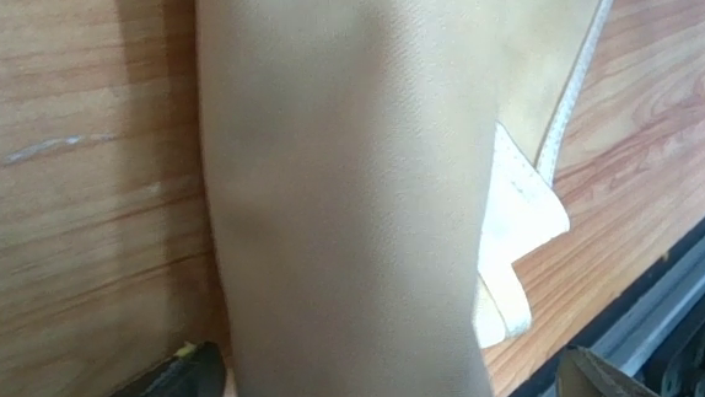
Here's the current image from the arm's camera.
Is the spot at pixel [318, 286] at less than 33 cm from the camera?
yes
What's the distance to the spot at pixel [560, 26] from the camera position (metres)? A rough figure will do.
0.24
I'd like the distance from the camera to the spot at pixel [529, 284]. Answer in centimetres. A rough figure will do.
26
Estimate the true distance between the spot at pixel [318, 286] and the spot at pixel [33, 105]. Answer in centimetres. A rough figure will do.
5
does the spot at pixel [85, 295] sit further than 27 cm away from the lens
no
